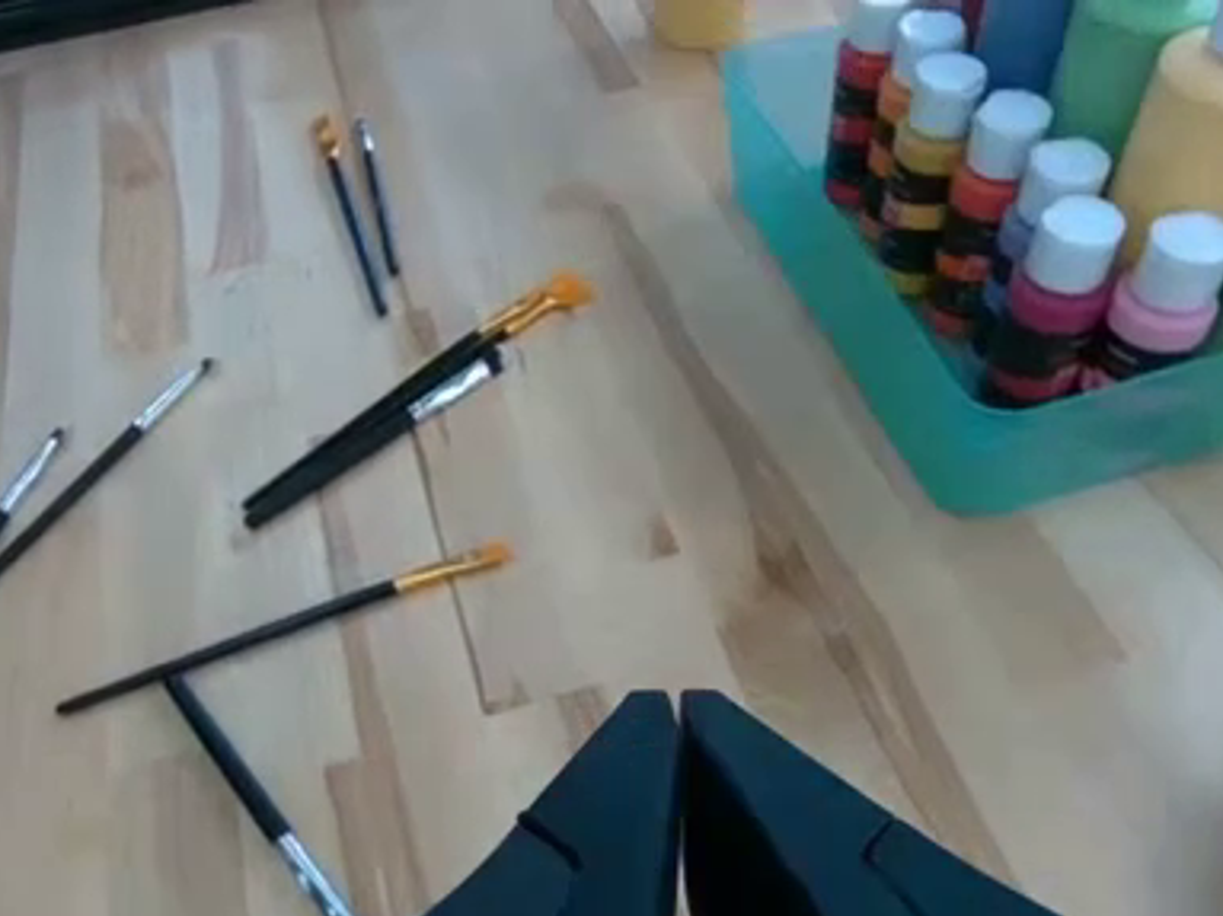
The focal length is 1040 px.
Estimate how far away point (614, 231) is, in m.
0.509
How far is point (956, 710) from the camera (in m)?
0.348
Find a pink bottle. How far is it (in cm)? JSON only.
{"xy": [1160, 314], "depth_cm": 33.9}
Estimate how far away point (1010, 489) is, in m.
0.379
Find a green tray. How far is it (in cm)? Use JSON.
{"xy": [997, 461], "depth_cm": 36.2}
